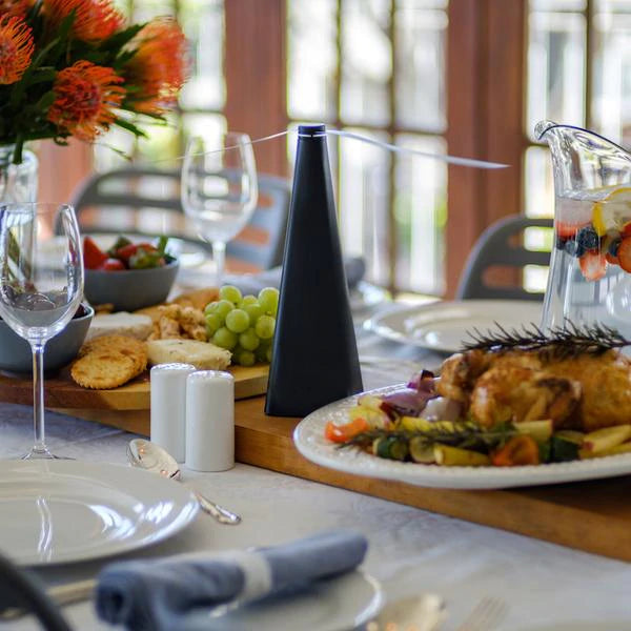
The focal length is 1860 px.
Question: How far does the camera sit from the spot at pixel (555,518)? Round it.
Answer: 1.4 m.

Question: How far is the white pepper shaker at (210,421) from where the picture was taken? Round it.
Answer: It's about 1.5 m away.

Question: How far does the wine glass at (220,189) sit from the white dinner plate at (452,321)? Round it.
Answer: Around 0.3 m.

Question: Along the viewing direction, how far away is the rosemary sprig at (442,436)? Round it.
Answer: Somewhere near 1.4 m.

